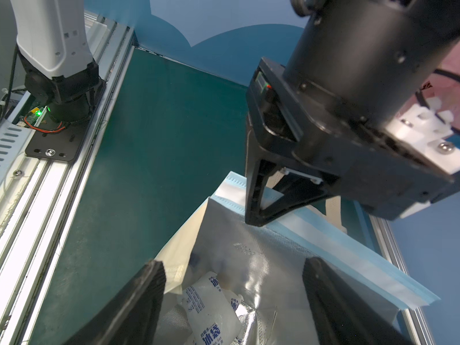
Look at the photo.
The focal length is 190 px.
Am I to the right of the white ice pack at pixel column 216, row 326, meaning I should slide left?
Yep.

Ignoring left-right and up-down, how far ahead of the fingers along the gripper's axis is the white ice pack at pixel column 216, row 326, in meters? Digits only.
0.088

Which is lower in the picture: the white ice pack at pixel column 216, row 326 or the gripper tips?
The white ice pack at pixel column 216, row 326.

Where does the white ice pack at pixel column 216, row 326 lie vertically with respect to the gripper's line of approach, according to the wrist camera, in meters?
0.235 down

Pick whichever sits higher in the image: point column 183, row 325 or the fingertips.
The fingertips.

